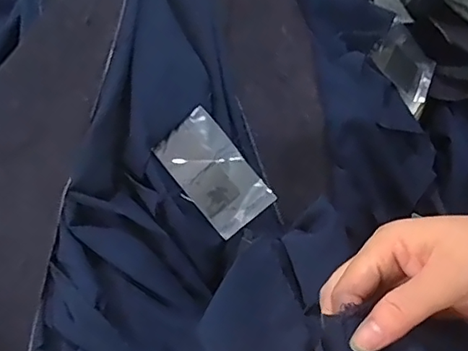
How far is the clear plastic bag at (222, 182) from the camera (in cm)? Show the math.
Edge pixels: (176, 128), (251, 222)
Physical span ≈ 9.3 cm
Span in the image = √((251 - 176)² + (222 - 128)²) = 120 px
Focal length ≈ 530 px
Depth = focal length × physical span / span in the image = 530 × 9.3 / 120 = 41.1 cm
